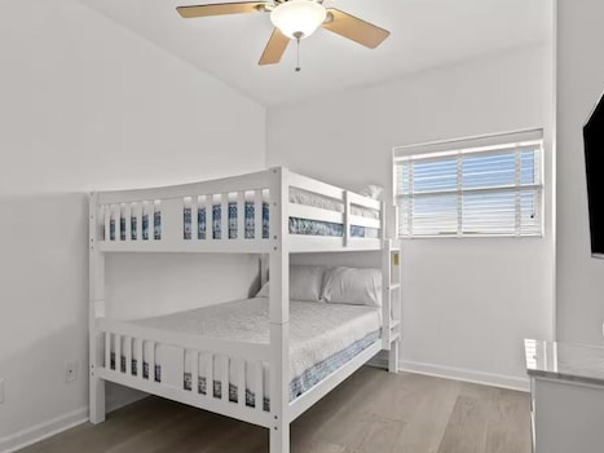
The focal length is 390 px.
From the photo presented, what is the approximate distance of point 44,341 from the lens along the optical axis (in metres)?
2.00

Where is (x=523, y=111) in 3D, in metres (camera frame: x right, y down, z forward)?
(1.57, -0.81, 2.90)

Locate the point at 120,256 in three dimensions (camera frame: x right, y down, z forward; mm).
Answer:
(-1168, 197, 2415)

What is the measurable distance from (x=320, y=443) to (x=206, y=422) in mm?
682

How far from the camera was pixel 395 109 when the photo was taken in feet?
11.0

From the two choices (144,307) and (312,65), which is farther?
(312,65)

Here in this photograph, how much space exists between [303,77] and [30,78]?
6.61 ft

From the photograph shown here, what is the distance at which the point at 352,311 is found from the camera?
2818mm

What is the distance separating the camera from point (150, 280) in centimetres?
261

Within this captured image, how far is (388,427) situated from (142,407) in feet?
5.00

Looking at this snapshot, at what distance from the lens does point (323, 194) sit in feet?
6.89

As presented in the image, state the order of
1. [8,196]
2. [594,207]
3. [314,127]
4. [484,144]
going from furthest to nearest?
[314,127] > [484,144] > [8,196] > [594,207]

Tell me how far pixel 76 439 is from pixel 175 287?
3.68 ft

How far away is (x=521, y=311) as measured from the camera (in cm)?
284

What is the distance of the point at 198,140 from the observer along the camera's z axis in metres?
3.15

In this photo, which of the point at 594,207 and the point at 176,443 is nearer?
the point at 594,207

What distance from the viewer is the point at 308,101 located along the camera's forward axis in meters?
3.80

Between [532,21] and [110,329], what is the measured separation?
319 cm

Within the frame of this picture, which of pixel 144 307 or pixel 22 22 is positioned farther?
pixel 144 307

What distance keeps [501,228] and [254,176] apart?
2140mm

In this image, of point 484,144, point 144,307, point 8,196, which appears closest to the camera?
point 8,196

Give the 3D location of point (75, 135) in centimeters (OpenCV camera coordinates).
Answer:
(-132, -53, 220)

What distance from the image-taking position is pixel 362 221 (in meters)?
2.70
